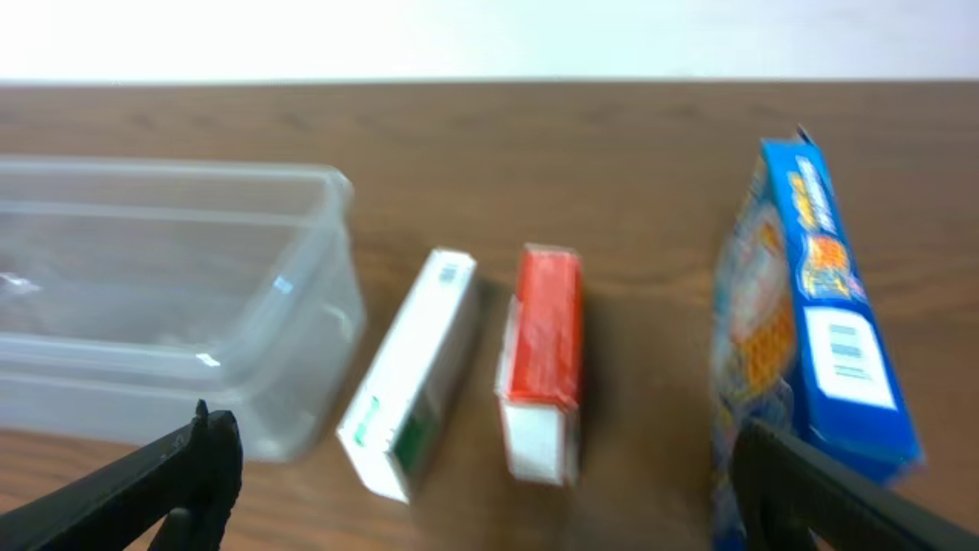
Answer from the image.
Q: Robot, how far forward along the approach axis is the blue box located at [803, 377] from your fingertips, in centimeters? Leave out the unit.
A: 4.9
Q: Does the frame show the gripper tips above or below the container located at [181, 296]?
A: below
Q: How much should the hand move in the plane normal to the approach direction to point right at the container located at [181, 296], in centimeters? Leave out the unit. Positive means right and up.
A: (-21.7, -8.8)
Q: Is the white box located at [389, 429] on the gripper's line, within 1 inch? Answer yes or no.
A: no
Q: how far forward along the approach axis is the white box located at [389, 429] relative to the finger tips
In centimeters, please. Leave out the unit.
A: 8.8
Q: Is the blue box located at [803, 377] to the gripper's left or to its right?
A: right
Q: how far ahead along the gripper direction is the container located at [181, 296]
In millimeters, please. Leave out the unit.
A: 237
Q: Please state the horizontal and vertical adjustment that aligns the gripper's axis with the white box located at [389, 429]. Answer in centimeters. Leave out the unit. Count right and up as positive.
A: (-4.0, -7.2)
